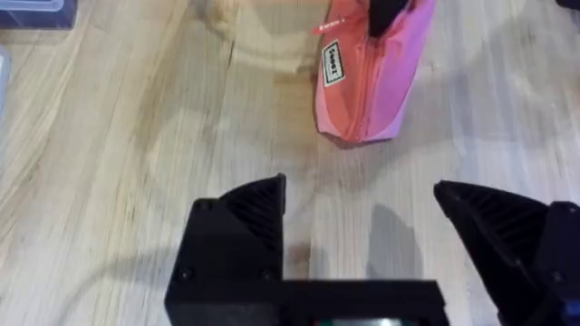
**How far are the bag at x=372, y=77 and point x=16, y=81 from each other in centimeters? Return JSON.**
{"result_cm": 30.5}

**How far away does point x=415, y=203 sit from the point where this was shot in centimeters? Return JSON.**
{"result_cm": 30.0}

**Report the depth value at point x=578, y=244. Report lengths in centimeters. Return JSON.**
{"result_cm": 12.9}

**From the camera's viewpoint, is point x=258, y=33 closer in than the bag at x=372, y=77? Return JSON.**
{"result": false}

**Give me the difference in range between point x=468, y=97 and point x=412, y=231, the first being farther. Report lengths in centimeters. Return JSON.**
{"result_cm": 5.7}

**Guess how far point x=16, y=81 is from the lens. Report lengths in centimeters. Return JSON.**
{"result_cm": 28.9}

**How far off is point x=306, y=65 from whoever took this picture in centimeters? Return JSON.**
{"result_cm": 33.4}

